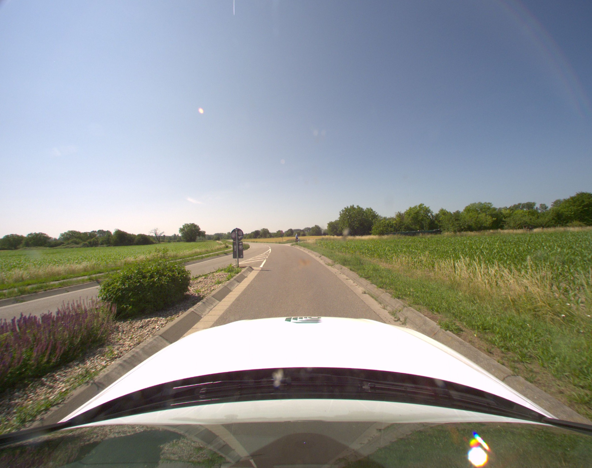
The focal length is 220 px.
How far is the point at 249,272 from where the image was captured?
353 inches

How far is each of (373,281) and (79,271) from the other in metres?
15.3

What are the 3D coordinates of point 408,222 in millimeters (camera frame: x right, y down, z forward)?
(32326, -3057, 66060)

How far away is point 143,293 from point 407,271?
25.9 ft

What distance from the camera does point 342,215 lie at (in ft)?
240

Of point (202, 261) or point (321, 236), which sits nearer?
point (202, 261)

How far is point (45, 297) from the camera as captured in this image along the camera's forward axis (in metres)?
6.79

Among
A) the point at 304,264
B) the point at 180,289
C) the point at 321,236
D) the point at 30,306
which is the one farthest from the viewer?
the point at 321,236

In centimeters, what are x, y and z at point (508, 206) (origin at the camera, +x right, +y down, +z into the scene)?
(6627, -806, 7051)

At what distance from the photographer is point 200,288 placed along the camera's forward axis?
6122mm

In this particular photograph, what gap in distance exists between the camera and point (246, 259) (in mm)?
15217

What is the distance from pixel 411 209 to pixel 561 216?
34.0 m

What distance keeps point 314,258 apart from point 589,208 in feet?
263

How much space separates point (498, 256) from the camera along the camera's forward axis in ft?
36.9

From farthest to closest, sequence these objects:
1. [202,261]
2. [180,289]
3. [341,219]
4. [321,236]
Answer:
[341,219], [321,236], [202,261], [180,289]

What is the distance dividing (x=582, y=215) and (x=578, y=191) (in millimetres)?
6295

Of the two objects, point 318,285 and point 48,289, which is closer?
point 318,285

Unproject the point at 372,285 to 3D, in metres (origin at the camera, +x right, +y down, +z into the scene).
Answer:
(1.93, 1.39, 5.95)

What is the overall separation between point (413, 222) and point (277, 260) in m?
62.2

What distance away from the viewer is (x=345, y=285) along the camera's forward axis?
6.53m

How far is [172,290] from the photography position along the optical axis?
4.67m

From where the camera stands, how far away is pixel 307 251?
19557 millimetres

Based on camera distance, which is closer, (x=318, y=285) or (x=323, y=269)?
(x=318, y=285)
